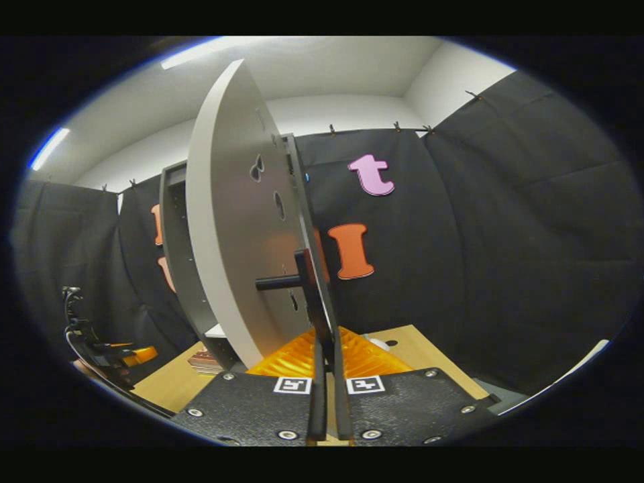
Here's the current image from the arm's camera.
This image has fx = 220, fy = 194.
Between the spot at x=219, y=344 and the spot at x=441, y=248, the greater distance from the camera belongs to the spot at x=441, y=248.
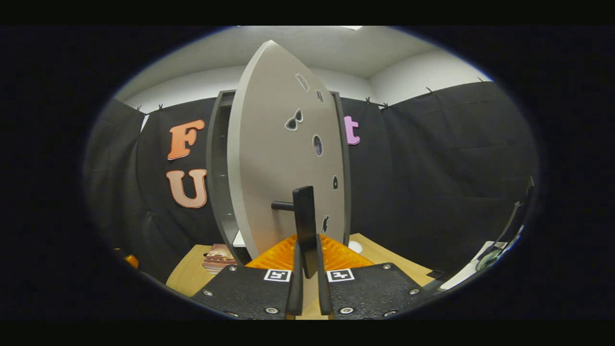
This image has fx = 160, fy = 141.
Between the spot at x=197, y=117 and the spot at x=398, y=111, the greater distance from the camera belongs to the spot at x=398, y=111.
